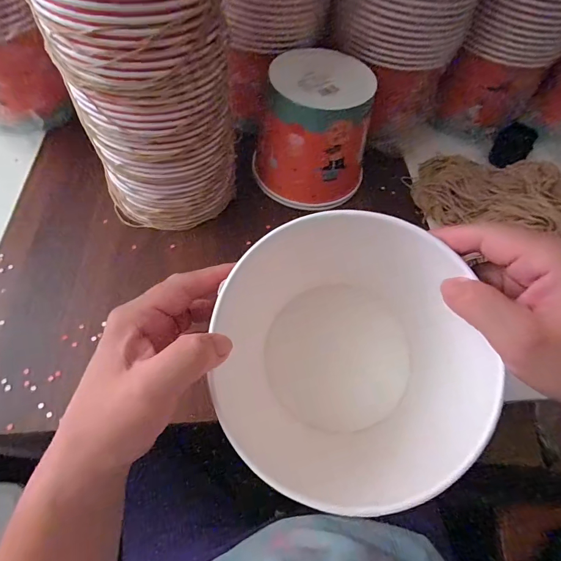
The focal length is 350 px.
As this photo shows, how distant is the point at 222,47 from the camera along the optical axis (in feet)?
1.094

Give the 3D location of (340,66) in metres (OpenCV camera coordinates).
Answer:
(0.074, -0.261, 0.428)

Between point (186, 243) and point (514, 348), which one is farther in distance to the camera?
point (186, 243)

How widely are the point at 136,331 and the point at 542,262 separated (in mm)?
208

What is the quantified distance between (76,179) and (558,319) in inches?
21.68

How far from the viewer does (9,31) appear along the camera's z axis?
1.437 ft

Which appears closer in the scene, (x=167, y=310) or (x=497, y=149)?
(x=167, y=310)

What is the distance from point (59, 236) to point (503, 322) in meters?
0.487

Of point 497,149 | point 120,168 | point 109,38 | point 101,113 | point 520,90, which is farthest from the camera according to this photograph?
point 497,149

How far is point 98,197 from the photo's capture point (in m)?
0.478

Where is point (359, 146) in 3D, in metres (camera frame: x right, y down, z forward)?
(0.101, -0.172, 0.448)

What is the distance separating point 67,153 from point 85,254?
0.585 ft

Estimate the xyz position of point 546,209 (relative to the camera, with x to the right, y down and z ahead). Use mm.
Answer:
(327, -88, 431)

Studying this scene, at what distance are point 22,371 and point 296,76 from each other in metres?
0.444

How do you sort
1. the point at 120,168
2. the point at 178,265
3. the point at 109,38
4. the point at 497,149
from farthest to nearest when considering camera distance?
the point at 497,149 > the point at 178,265 > the point at 120,168 > the point at 109,38

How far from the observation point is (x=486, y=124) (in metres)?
0.565

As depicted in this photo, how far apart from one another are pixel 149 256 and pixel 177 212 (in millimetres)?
65

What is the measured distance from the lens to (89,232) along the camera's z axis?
0.453 meters

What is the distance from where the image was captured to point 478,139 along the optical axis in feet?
1.901

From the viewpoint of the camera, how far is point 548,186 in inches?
17.68

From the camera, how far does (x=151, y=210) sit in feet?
1.451

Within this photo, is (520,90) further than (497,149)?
No

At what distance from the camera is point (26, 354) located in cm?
36.7
